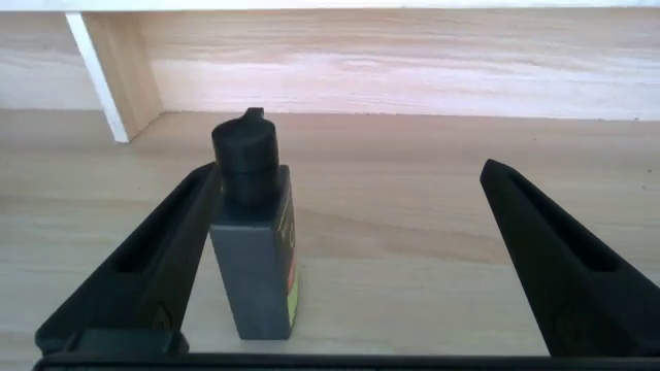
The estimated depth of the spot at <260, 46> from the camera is 428 mm.
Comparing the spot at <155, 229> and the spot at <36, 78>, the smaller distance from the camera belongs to the spot at <155, 229>.
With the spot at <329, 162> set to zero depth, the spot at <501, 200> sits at -282 mm.
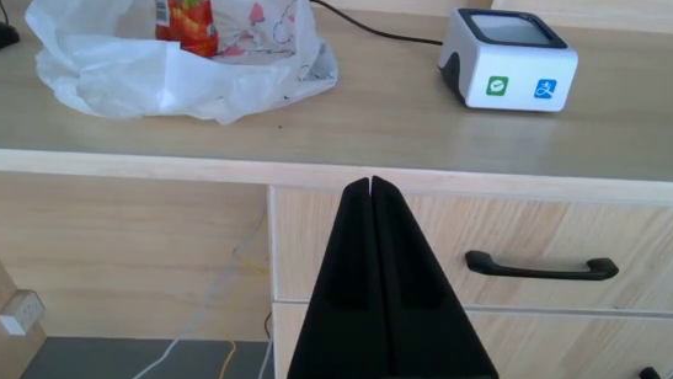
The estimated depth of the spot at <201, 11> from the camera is 408 mm.
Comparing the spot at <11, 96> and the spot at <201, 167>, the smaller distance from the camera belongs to the spot at <201, 167>.
